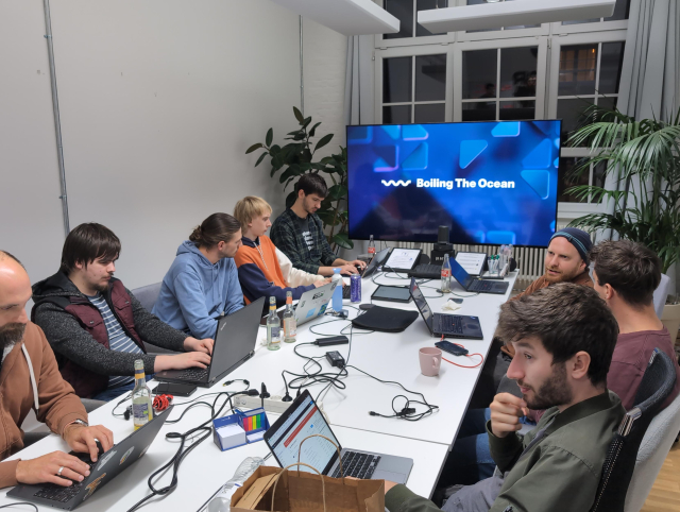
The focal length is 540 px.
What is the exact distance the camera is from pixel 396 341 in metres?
2.49

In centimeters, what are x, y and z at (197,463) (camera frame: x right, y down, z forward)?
(-40, 58, 151)

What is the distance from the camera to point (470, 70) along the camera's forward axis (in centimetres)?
542

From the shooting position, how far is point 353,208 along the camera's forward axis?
4609 millimetres

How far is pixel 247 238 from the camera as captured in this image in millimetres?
3314

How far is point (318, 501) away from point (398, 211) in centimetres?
350

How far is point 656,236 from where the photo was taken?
3.94 metres

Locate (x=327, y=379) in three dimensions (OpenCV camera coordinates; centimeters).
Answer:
(-5, 47, 205)

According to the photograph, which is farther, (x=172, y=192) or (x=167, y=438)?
(x=172, y=192)

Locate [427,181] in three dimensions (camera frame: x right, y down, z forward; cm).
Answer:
(71, -61, 436)

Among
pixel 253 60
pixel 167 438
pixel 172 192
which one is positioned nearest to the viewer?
pixel 167 438

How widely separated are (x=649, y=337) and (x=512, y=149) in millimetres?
2663

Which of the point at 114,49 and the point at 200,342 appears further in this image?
the point at 114,49

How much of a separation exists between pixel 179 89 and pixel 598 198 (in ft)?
12.4

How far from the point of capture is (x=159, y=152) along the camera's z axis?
3.97 meters

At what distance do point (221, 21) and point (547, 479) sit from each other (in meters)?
4.46

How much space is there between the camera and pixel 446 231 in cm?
406

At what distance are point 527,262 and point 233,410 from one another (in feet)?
13.7

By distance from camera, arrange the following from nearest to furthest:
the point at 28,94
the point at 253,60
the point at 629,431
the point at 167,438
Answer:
the point at 629,431, the point at 167,438, the point at 28,94, the point at 253,60

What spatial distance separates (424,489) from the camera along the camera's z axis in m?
1.39

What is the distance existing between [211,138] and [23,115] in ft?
5.57

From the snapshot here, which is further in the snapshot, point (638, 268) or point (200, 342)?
point (200, 342)

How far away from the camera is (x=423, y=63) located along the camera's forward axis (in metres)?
5.60
